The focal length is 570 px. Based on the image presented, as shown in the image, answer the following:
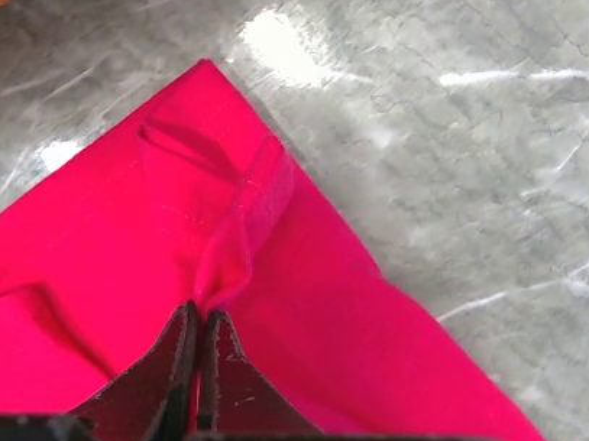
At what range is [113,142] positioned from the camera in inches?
7.56

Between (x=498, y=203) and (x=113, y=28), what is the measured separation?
5.64 inches

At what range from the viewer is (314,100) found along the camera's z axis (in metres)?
0.194

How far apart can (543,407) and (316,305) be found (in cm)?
9.6

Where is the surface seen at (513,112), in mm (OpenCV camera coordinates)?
(72, -36, 198)

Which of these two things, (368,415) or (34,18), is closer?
(34,18)

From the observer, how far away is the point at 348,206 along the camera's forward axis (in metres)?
0.201

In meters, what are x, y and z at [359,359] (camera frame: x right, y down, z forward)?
(0.023, 0.050, 0.204)

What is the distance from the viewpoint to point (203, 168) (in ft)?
0.616

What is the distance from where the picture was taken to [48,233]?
193 millimetres

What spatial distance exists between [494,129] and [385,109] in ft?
0.121

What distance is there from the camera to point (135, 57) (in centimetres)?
18.9

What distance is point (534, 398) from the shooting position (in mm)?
217

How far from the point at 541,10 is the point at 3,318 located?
0.208 m

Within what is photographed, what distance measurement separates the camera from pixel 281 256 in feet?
0.647

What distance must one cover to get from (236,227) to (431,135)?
7.6 centimetres

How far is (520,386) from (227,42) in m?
0.163

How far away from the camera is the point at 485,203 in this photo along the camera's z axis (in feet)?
0.667

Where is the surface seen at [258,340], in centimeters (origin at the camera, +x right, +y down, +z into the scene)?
(-1.3, 4.2, 19.7)
